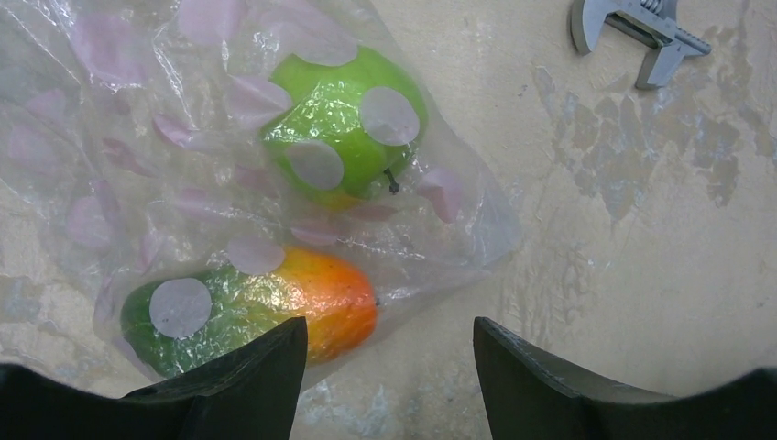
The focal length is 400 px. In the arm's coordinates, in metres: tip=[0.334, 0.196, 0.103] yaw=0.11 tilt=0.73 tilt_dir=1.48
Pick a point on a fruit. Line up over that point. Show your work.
Fruit: pixel (316, 289)
Spot straight below the gripper: (370, 295)
Error right in the image ≈ -0.027 m
Error up in the image ≈ 0.006 m
Image right, in the arm's axes = (cos(yaw), sin(yaw)) = (cos(0.11), sin(0.11)) = (0.994, 0.110)
Image up, in the arm's axes = (-sin(yaw), cos(yaw)) = (-0.110, 0.994)
Move = error right * image right + error up * image up = -0.027 * (0.994, 0.110) + 0.006 * (-0.110, 0.994) = (-0.027, 0.003) m
New position = tip + move = (0.334, 0.196) + (-0.027, 0.003) = (0.307, 0.199) m
Distance to move = sqrt((-0.027)^2 + 0.003^2) = 0.027 m
Lined up already (within 0.02 m)? 0.027 >= 0.02, so no
